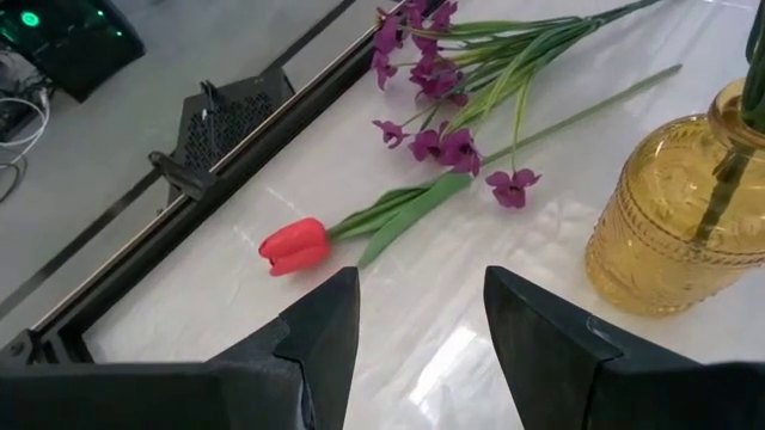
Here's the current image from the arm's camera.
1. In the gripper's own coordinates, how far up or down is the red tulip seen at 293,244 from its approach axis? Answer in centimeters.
Down 5.1 cm
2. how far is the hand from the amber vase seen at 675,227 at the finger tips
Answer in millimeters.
About 109 mm
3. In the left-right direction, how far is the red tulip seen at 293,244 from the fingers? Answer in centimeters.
Left 7.4 cm
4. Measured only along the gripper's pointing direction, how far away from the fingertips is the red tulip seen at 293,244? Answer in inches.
About 5.7 in
